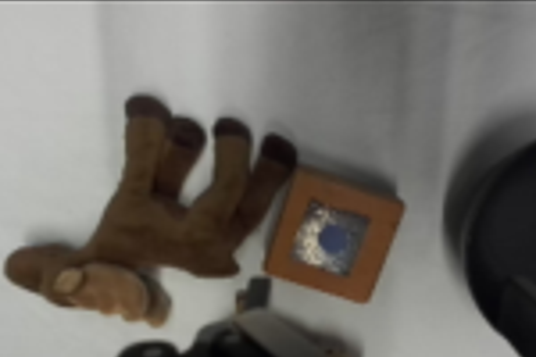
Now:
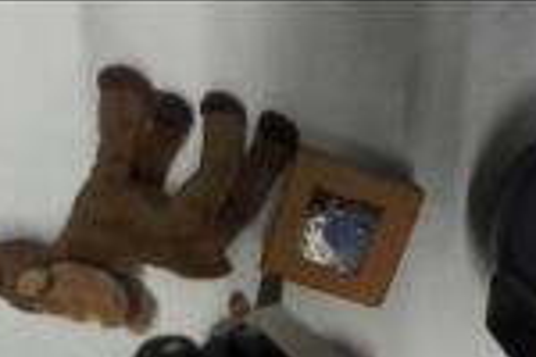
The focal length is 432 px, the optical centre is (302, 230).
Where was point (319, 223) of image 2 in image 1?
[314, 230]
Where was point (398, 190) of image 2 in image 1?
[383, 203]
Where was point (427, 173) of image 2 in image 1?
[408, 187]
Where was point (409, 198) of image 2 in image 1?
[392, 209]
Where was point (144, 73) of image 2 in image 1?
[164, 101]
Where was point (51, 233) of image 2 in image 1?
[81, 239]
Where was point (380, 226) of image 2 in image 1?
[367, 233]
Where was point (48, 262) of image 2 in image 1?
[81, 263]
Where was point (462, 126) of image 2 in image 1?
[439, 147]
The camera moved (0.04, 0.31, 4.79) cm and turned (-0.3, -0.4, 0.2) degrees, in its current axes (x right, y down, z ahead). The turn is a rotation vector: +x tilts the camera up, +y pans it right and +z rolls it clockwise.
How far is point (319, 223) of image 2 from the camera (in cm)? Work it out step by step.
Same point in image 1: (314, 230)
Lens distortion: small
With the camera's turn undone = (314, 230) rotated by (0.3, 0.4, -0.2) degrees = (317, 228)
Shift in y = 228 - 223 = 5 px, too small to triangulate
Estimated depth: about 29.3 cm
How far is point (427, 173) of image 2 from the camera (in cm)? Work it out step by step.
Same point in image 1: (408, 187)
Lens distortion: small
With the camera's turn undone = (408, 187) rotated by (0.3, 0.4, -0.2) degrees = (411, 184)
Shift in x = 411 - 427 = -16 px
Pixels from centre = 411 - 302 = 109 px
Depth = (focal length * move right - pixels from centre * move ahead) / shift = (432 * 0.04 - 109 * 4.79) / (-16) = (17.28 - 522.11) / (-16) = -504.83 / (-16) = 31.6 cm
